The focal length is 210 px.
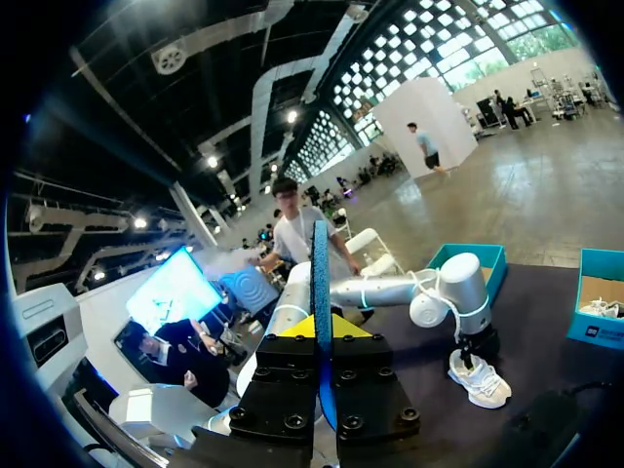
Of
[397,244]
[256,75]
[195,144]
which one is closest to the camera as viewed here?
[397,244]

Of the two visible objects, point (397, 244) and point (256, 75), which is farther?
point (256, 75)

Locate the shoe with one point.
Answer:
(480, 378)

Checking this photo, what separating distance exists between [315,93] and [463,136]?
547.7 centimetres

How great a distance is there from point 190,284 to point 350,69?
7.992 metres

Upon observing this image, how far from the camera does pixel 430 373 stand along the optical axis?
22.56 inches

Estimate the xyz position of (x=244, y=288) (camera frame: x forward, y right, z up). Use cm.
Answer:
(313.5, -134.2, -79.9)

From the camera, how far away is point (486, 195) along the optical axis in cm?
268.5

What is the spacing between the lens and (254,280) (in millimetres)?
3195

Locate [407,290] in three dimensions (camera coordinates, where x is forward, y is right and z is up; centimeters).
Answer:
(51.5, 22.1, -13.7)

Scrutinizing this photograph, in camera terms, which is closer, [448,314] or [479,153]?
[448,314]

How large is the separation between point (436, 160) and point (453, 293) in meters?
5.929

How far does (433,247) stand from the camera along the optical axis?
2654mm

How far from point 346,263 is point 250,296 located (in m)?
2.182

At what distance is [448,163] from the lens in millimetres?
4787

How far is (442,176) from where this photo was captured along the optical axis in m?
4.750

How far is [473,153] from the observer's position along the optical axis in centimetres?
469.1

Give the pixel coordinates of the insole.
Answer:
(321,278)

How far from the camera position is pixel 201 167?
585.0cm
